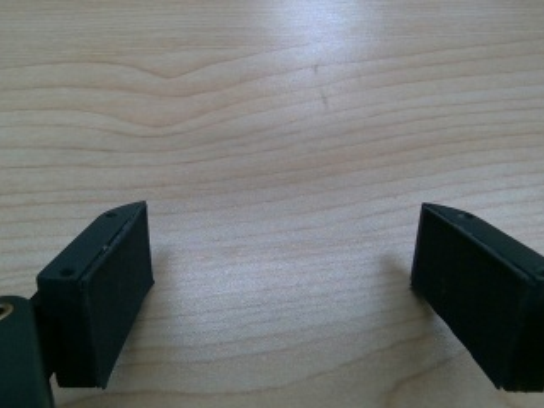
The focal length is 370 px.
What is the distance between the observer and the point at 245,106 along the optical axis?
0.453ft

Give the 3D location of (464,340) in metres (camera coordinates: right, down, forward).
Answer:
(0.039, 0.028, 0.077)

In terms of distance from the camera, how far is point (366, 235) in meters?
0.115

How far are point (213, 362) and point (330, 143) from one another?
0.266ft

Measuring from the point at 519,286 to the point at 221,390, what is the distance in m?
0.069

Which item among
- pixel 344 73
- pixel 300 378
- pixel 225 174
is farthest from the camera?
pixel 344 73

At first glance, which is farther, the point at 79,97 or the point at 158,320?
the point at 79,97

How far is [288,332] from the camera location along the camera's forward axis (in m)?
0.099

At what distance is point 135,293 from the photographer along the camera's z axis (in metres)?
0.079

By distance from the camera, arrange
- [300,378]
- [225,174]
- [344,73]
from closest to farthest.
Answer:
[300,378], [225,174], [344,73]

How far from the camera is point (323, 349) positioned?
0.098 meters

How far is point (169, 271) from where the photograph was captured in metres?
0.106

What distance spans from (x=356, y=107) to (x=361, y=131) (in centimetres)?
1.1

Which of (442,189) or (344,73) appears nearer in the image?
(442,189)

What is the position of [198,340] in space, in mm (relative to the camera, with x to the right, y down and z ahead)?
(-20, 36, 97)

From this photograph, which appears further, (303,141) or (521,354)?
(303,141)

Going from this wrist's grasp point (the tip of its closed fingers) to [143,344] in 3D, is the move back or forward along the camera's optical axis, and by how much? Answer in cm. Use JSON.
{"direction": "back", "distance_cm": 1.8}

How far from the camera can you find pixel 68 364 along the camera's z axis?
6.2 cm

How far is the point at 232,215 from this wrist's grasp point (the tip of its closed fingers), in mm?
16

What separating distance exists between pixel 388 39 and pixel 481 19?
0.048 metres

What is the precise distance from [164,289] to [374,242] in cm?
6.4

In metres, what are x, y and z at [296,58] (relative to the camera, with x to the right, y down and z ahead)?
(0.010, -0.060, 0.152)

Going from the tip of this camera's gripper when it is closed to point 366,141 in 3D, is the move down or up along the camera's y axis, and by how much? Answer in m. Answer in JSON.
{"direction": "up", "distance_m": 0.030}

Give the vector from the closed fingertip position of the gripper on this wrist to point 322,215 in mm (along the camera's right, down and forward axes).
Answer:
(13, -4, 4)

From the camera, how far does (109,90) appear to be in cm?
13.8

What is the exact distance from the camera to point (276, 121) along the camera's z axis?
0.135 metres

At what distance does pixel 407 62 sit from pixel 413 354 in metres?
0.114
